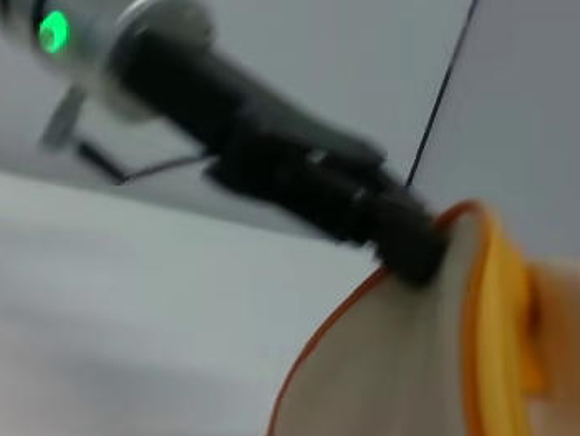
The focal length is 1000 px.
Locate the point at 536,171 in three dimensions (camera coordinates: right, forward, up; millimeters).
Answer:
(211, 856, 40)

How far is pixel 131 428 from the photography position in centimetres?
55.3

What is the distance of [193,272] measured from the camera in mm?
809

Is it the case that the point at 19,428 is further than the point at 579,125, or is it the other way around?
the point at 579,125

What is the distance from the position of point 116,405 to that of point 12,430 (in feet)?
0.229

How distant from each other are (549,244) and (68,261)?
0.385m

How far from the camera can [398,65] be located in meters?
0.967

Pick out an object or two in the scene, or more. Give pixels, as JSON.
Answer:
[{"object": "zipper", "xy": [499, 392]}, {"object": "bag", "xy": [358, 426]}]

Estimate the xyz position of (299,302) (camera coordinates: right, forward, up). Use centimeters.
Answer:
(0.8, 83.6, -7.0)

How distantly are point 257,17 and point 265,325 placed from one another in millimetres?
297

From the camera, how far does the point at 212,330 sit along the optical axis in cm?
71.6

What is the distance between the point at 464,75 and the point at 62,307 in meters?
0.477

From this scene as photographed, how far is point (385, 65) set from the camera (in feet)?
3.157

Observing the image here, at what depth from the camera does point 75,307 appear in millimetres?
673

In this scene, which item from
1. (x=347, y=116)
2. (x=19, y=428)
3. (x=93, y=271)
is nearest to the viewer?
(x=19, y=428)

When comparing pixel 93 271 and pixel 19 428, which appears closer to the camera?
pixel 19 428

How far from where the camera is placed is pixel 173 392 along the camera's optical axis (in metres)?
0.609

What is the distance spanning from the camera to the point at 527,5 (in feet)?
2.961
